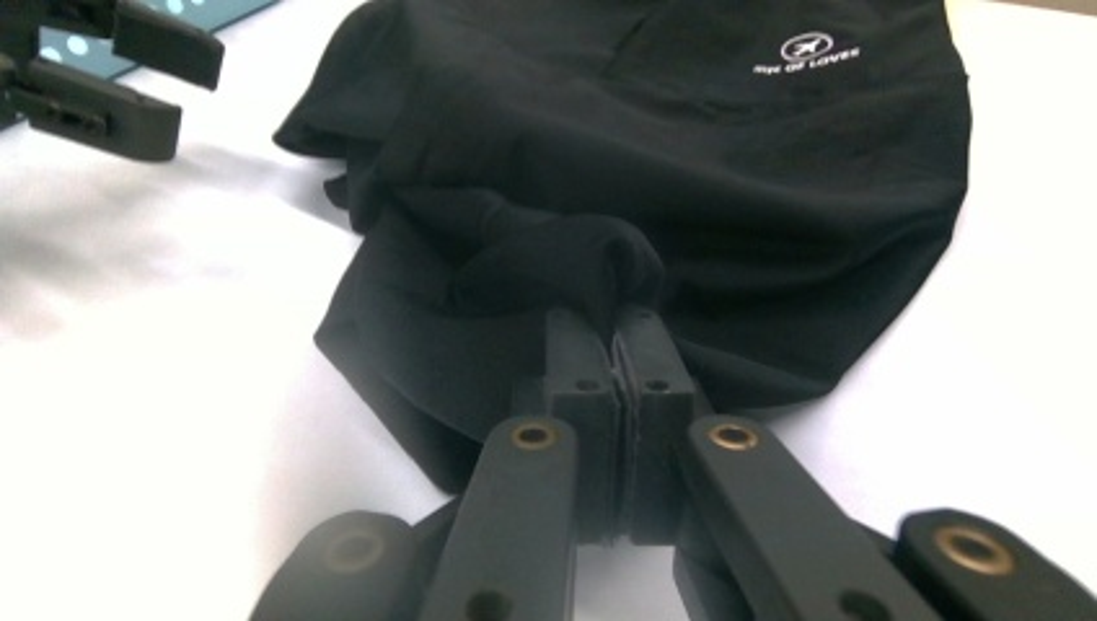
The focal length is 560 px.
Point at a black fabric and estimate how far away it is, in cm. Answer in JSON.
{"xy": [604, 159], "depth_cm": 17.5}
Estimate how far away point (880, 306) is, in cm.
17.6
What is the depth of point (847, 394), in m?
0.167
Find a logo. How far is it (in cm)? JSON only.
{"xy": [808, 45], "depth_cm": 26.7}
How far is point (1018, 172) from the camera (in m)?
0.221
